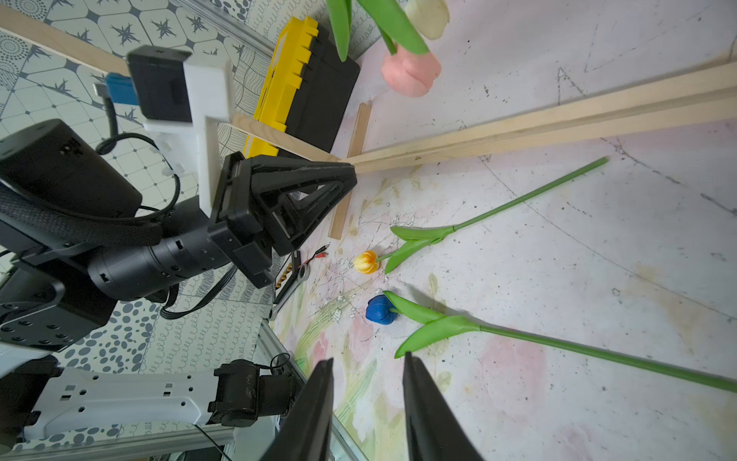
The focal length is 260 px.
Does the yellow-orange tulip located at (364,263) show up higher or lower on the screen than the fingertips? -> higher
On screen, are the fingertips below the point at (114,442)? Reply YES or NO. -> NO
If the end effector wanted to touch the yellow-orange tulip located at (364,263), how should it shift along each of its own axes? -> 0.3 centimetres to the left / 13.5 centimetres down / 26.5 centimetres forward
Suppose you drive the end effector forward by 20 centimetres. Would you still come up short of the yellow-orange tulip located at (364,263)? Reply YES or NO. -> YES
